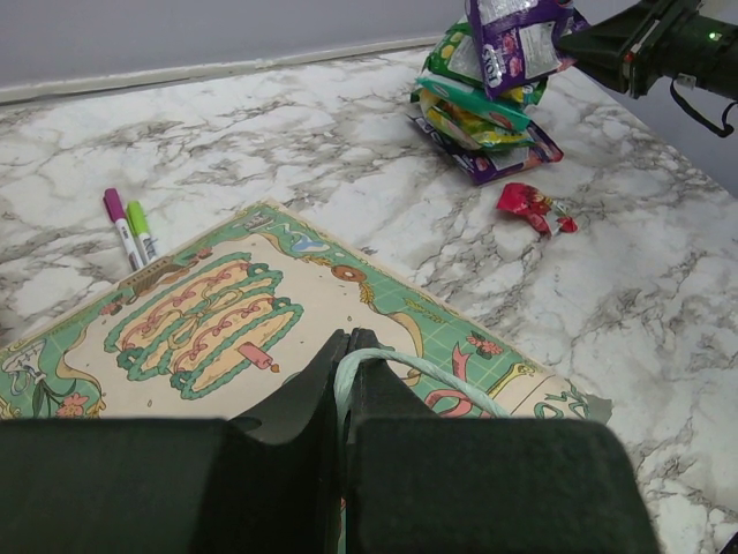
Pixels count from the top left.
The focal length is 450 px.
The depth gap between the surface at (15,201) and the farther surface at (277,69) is 20 cm.
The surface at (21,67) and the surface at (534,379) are 62 cm apart.
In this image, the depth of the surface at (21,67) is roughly 50 cm.
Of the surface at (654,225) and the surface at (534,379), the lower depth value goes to the surface at (534,379).
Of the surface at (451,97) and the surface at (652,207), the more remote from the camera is the surface at (652,207).
